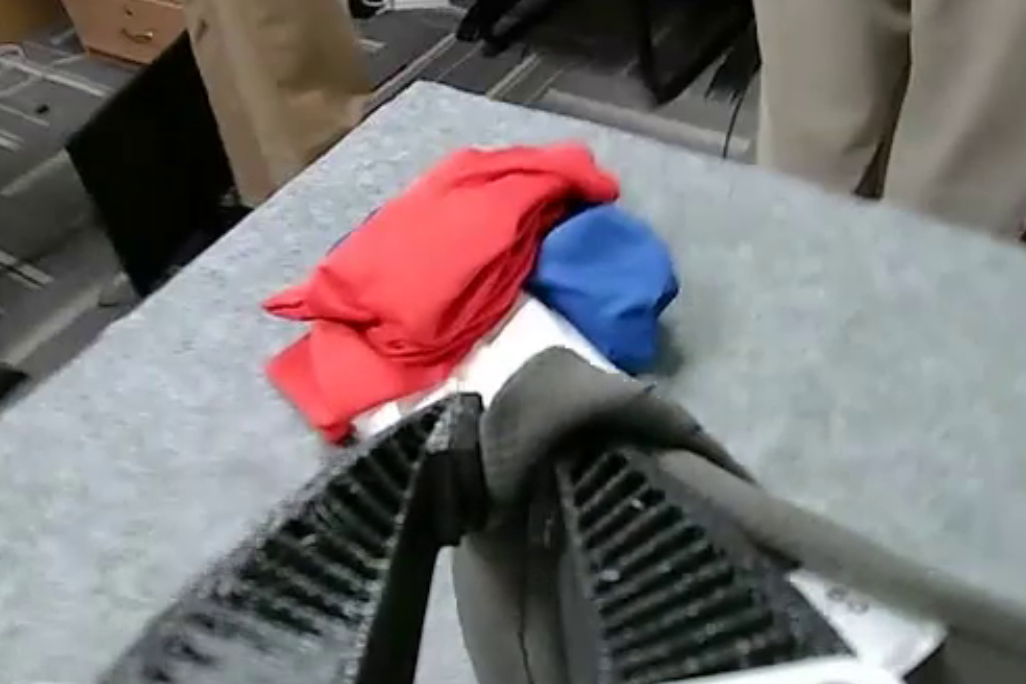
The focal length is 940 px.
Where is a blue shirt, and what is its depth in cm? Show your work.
Location: (603, 282)
Edges: (554, 227), (660, 319)
Apparent size = √((660 − 554)² + (319 − 227)²) = 140 px
True size ≈ 8.0 cm
Distance = focal length × true size / apparent size = 940 × 8.0 / 140 = 53.7 cm
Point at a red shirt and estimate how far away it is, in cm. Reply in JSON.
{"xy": [432, 276], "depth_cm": 52.9}
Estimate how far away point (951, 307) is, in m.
0.518
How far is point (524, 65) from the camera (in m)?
2.078
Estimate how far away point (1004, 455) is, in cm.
44.9
